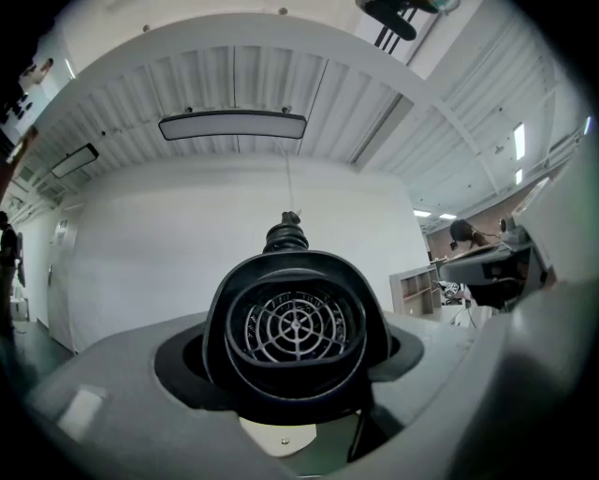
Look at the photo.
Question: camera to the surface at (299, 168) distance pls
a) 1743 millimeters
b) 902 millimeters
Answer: a

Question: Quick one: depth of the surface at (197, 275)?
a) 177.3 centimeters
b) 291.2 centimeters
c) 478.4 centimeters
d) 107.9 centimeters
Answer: d

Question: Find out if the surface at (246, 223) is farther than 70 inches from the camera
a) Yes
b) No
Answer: b

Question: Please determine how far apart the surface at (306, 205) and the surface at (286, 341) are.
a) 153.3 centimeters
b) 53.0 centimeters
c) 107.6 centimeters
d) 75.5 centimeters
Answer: a

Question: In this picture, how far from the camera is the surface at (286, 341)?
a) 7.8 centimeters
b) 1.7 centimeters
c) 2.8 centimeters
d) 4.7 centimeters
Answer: a

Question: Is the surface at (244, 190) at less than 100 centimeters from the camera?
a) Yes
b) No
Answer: b

